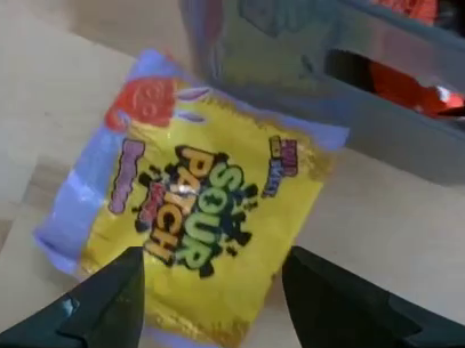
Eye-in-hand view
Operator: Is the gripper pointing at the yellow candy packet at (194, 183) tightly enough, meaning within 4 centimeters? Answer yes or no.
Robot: yes
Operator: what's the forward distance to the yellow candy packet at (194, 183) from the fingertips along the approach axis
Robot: 0.7 inches
